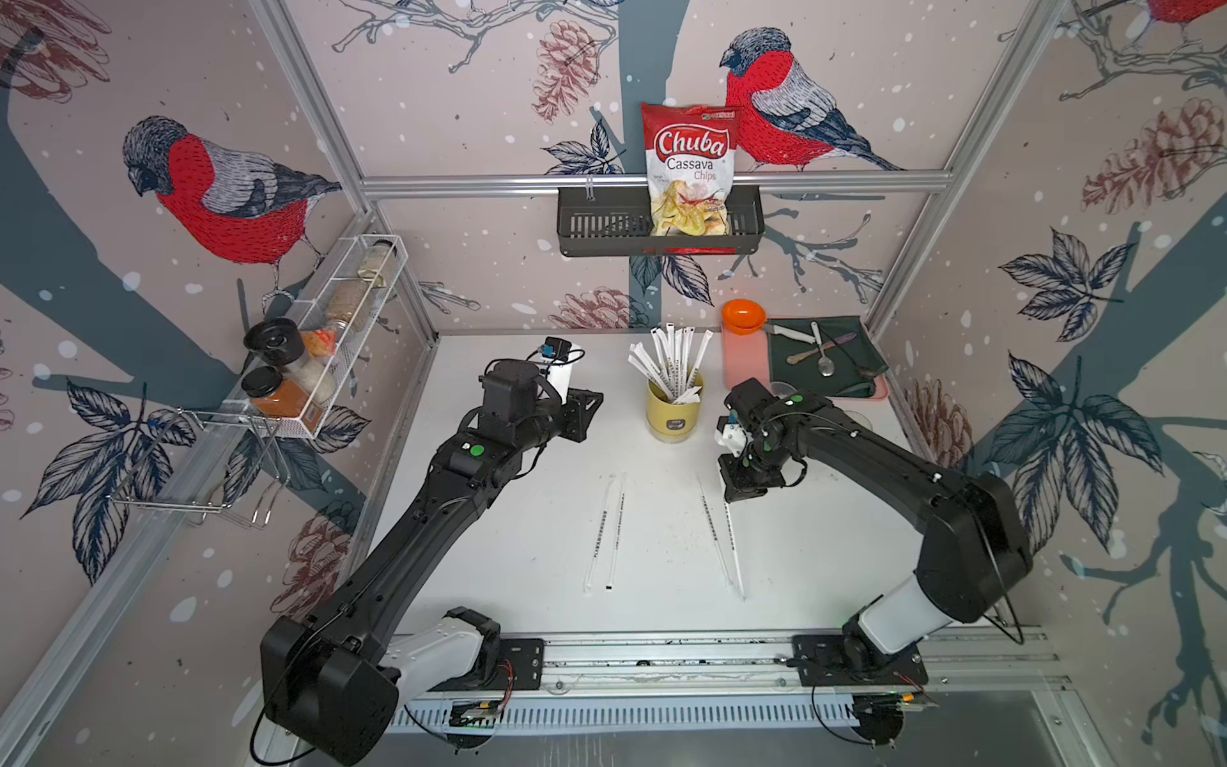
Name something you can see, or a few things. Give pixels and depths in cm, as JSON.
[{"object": "metal spoon", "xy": [826, 367], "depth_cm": 114.6}, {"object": "orange bowl", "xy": [739, 316], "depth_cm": 120.4}, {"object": "yellow straw cup", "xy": [670, 422], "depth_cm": 94.0}, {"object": "wooden spoon", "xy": [792, 360], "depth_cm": 115.9}, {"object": "white handle knife", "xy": [777, 328], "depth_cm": 121.8}, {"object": "green mat", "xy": [844, 360], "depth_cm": 115.4}]
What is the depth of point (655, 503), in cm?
92.7
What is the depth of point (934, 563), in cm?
46.2
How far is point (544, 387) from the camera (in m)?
0.58
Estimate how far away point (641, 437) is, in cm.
103.4
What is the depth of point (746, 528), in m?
0.90
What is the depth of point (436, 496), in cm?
49.6
